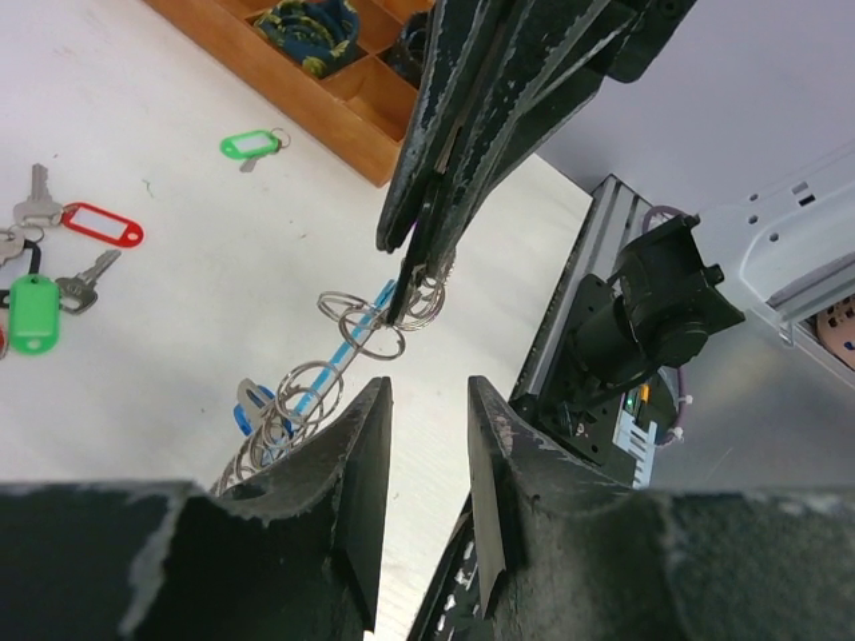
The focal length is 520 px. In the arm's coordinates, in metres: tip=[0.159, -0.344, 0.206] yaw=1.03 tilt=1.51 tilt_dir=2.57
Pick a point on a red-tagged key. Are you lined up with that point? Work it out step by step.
Red-tagged key: at (87, 219)
Spot straight below the gripper: (282, 536)
Error right in the image ≈ -0.157 m
Error up in the image ≈ 0.178 m
Image right, in the arm's axes = (cos(yaw), sin(yaw)) = (cos(1.03), sin(1.03)) = (0.515, 0.857)
Image up, in the arm's axes = (-sin(yaw), cos(yaw)) = (-0.857, 0.515)
Move = error right × image right + error up × image up = -0.157 × (0.515, 0.857) + 0.178 × (-0.857, 0.515) = (-0.233, -0.043) m
Goal = tip + move = (0.159, -0.344) + (-0.233, -0.043) = (-0.074, -0.387) m
Length of the move = √((-0.233)² + (-0.043)²) = 0.237 m
Lined up (within 0.02 m)? 0.237 ≥ 0.02, so no
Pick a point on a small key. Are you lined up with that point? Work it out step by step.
Small key: at (40, 210)
Spot straight below the gripper: (282, 536)
Error right in the image ≈ -0.182 m
Error up in the image ≈ 0.174 m
Image right, in the arm's axes = (cos(yaw), sin(yaw)) = (cos(1.03), sin(1.03)) = (0.515, 0.857)
Image up, in the arm's axes = (-sin(yaw), cos(yaw)) = (-0.857, 0.515)
Move = error right × image right + error up × image up = -0.182 × (0.515, 0.857) + 0.174 × (-0.857, 0.515) = (-0.243, -0.066) m
Goal = tip + move = (0.159, -0.344) + (-0.243, -0.066) = (-0.084, -0.410) m
Length of the move = √((-0.243)² + (-0.066)²) = 0.252 m
Lined up (within 0.02 m)? 0.252 ≥ 0.02, so no
